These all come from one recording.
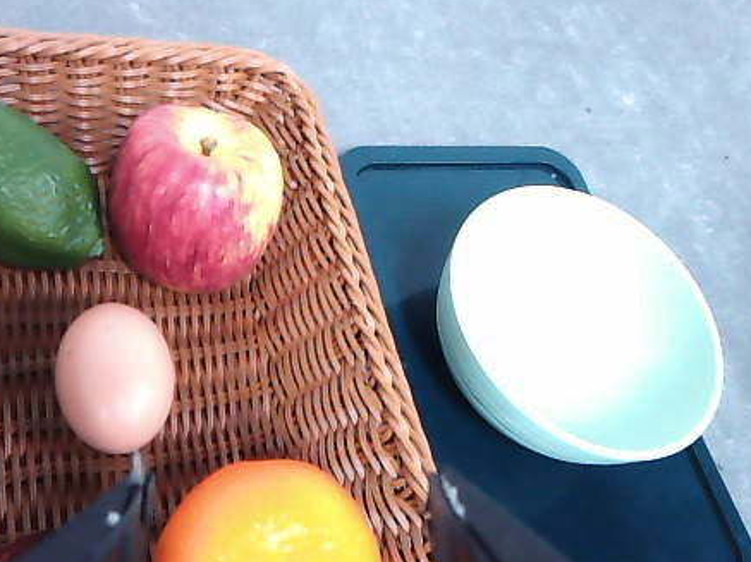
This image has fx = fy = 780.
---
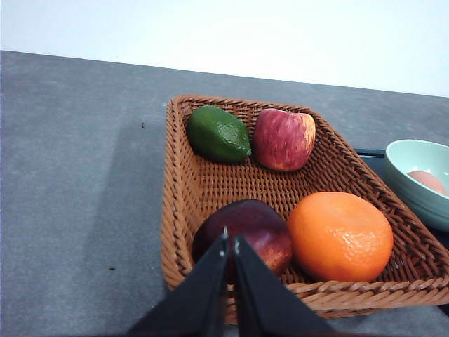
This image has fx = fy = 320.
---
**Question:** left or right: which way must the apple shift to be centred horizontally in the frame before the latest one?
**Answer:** right

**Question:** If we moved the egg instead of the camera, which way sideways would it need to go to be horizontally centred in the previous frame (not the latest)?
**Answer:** right

